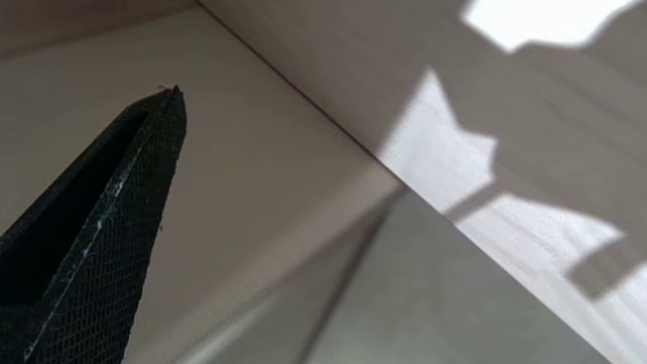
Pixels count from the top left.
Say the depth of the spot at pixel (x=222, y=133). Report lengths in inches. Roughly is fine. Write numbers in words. ten inches
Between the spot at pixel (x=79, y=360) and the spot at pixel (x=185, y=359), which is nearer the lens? the spot at pixel (x=79, y=360)
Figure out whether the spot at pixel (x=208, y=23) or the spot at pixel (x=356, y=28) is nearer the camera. the spot at pixel (x=356, y=28)
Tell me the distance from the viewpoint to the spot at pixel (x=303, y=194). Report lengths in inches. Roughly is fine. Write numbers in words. ten inches
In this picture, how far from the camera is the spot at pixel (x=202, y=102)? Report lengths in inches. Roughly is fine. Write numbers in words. ten inches
